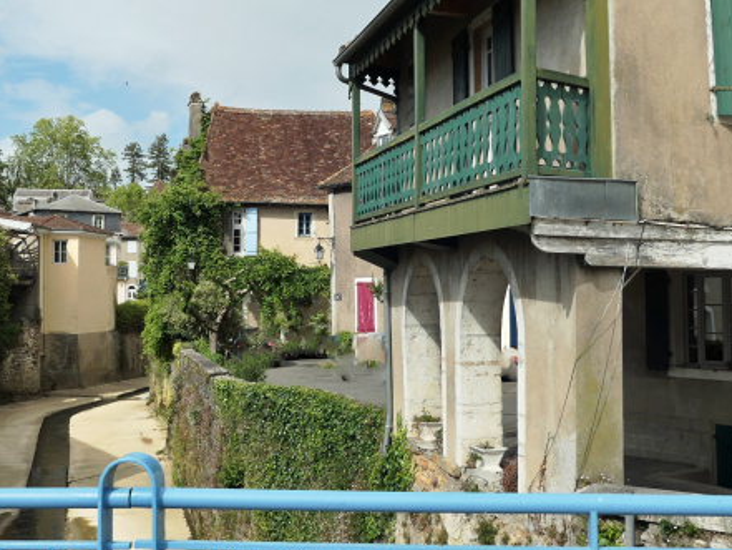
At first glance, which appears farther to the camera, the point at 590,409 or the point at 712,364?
the point at 712,364

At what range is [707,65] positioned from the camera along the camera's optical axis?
7.71 m

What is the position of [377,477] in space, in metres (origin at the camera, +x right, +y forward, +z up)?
(0.16, 11.02, -2.57)

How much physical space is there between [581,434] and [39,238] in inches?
1332

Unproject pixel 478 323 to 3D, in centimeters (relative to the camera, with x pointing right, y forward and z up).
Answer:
(125, 936, -53)

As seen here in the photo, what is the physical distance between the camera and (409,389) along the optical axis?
1108cm

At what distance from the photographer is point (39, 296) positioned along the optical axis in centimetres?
3736

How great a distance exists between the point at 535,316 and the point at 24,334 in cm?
3280

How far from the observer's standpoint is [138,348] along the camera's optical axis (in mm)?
44352

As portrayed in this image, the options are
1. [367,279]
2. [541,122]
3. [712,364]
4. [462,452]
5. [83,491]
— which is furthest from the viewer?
[367,279]

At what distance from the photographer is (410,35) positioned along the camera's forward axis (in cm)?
1125

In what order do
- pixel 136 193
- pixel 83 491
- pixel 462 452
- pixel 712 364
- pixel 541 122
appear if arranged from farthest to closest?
pixel 136 193, pixel 712 364, pixel 462 452, pixel 541 122, pixel 83 491

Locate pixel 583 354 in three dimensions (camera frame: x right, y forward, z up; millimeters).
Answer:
(1810, 7011, -664)

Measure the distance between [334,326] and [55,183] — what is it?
5063 centimetres

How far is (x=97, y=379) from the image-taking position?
4061 centimetres

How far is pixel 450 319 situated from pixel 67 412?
26865 millimetres

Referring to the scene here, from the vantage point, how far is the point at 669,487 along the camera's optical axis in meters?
9.83

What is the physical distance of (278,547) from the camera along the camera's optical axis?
2832 millimetres

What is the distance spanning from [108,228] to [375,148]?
48.8 metres

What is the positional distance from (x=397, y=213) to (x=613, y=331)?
3.76m

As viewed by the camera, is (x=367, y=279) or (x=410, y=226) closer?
(x=410, y=226)

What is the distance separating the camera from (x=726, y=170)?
7720 millimetres

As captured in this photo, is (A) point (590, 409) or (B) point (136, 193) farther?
(B) point (136, 193)
